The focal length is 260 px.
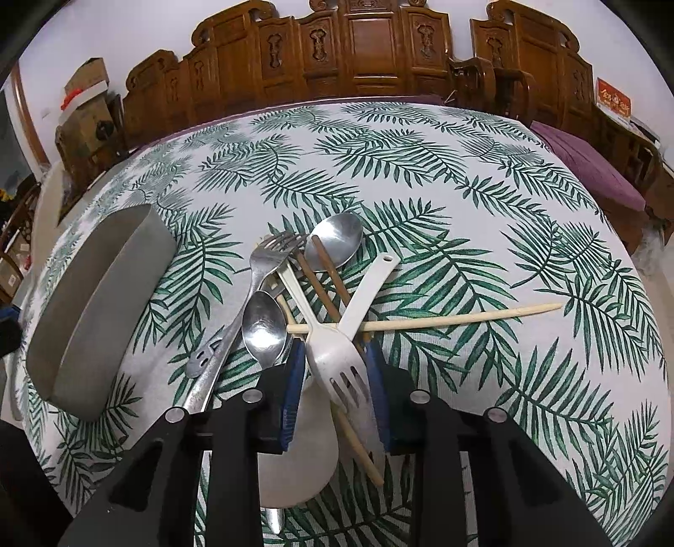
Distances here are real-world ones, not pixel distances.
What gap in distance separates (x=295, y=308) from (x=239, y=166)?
263mm

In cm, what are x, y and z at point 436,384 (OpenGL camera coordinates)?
(5.6, -5.5, -12.8)

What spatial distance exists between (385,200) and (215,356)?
7.61 inches

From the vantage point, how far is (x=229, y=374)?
14.5 centimetres

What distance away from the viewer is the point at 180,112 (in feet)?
3.623

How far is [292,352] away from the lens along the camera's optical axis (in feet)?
0.357

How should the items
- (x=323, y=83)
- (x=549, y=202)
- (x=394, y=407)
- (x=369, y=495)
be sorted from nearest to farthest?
(x=394, y=407) → (x=369, y=495) → (x=549, y=202) → (x=323, y=83)

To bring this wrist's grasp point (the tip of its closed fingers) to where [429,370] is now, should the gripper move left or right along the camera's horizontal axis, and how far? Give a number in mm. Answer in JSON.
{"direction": "right", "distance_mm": 52}

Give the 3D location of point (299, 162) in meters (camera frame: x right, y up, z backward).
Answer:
(-0.046, 0.156, -0.304)

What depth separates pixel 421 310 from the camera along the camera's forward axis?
15.7cm

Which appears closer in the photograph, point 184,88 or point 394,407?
point 394,407

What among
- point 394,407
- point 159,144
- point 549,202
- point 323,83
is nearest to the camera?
point 394,407

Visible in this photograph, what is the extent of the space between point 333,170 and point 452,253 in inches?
6.67

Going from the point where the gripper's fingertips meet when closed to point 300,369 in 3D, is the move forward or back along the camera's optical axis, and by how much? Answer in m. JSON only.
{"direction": "back", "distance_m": 0.025}

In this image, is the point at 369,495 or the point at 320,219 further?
the point at 320,219

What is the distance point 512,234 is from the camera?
0.615 ft

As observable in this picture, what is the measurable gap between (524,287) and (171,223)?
366mm

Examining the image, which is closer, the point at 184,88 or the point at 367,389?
the point at 367,389

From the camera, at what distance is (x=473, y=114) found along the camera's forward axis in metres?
0.412

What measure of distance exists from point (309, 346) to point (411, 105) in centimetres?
55.7

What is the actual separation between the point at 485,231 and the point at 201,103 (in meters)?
1.578

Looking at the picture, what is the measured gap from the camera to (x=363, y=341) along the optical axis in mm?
146

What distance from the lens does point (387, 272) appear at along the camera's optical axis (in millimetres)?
156

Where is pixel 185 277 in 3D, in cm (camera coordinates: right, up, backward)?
(-13.3, 0.5, -20.3)

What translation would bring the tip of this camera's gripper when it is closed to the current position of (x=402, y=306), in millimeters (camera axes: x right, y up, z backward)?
(41, 22, -31)

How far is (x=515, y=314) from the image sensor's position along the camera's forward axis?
0.143 meters

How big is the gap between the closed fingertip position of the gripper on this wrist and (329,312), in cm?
3.8
